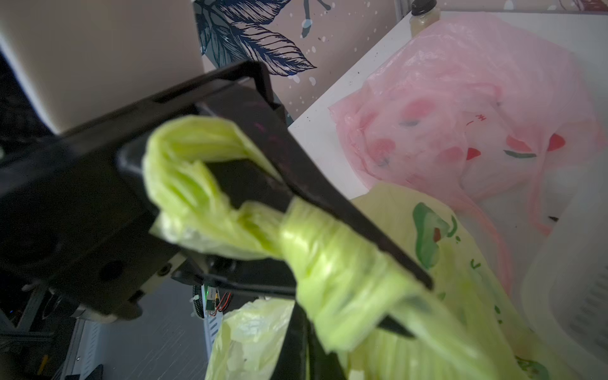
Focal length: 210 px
Question: What's the distance to the spot at pixel (462, 182) from the camera position (centimetres)? Tell me briefly.
Answer: The range from the camera to the spot at pixel (462, 182) is 31.5 centimetres.

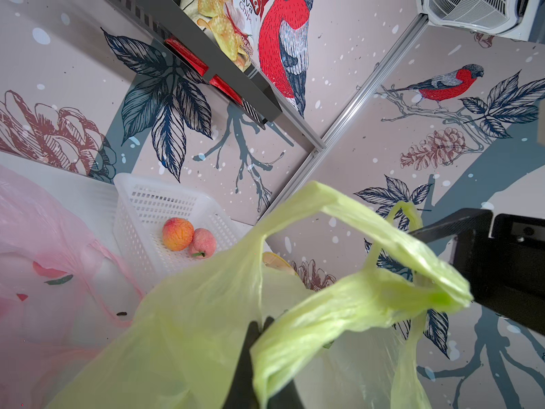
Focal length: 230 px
Question: What's the distance to the spot at pixel (394, 191) from the camera position (centimetres)? Tell me briefly.
Answer: The range from the camera to the spot at pixel (394, 191) is 77.4 centimetres.

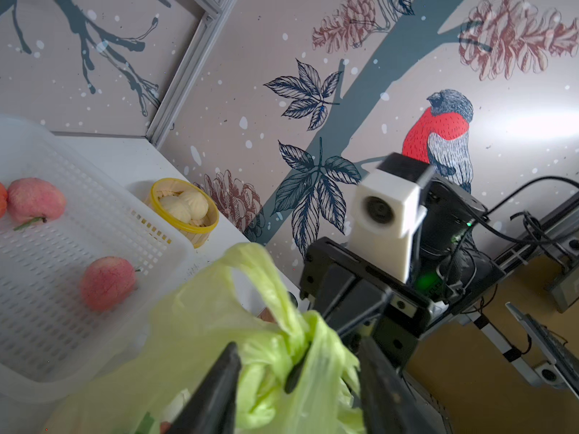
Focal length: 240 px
Question: What's the distance to the spot at pixel (367, 31) from the camera position (centimetres)? Tell me briefly.
Answer: The range from the camera to the spot at pixel (367, 31) is 60.8 centimetres.

